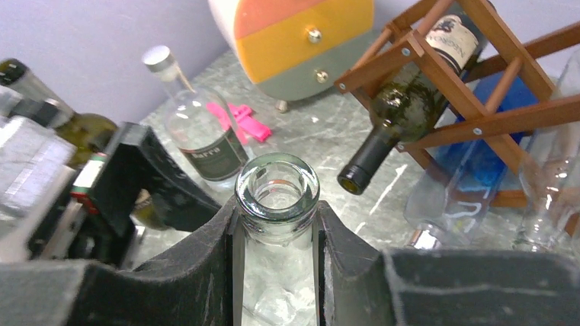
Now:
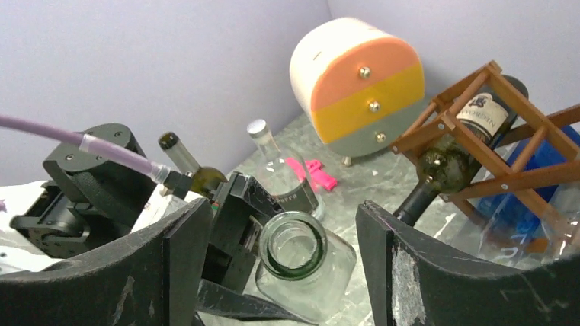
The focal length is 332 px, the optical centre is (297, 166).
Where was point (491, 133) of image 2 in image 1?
[460, 65]
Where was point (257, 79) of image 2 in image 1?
[166, 1]
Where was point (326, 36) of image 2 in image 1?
out of view
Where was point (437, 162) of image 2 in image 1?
[397, 101]
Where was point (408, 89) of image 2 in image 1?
[354, 15]
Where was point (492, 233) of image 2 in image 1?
[456, 187]
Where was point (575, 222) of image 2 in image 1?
[563, 174]
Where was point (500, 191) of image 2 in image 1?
[470, 137]
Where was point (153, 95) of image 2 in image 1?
[6, 12]
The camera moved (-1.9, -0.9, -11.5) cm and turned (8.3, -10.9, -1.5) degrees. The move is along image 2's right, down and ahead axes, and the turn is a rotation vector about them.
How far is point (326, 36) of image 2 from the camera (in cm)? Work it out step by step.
Same point in image 1: out of view, so can't triangulate
Depth ≈ 63.9 cm
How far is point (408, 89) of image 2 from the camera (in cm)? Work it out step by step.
Same point in image 1: (354, 15)
Lens distortion: small
Without the rotation = (354, 15) rotated by (-8.3, 10.9, 1.5) degrees = (420, 66)
Parallax in y = 66 - 89 = -23 px
Pixels from centre = 66 - 166 = -100 px
Depth = (focal length × move down - pixels from centre × move ahead) / parallax = (332 × (-0.9) - (-100) × (-11.5)) / (-23) = (-298.8 - 1150) / (-23) = -1448.8 / (-23) = 63.0 cm
